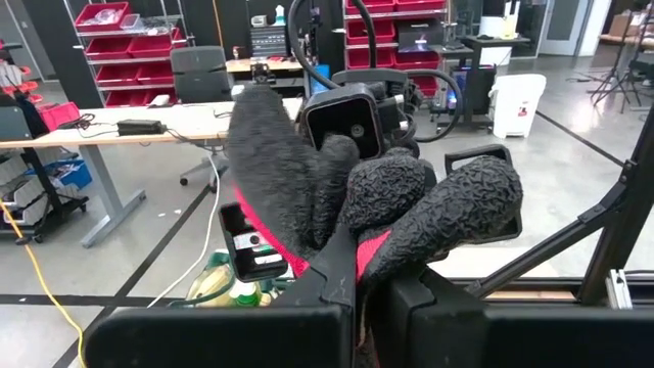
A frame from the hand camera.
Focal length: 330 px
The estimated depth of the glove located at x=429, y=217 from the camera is 8 cm.
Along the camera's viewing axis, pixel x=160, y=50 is 421 cm out.
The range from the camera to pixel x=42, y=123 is 197 cm.
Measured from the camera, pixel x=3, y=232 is 232 cm away.
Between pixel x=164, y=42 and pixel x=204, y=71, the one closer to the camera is pixel x=204, y=71.
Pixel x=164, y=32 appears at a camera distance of 418 cm.
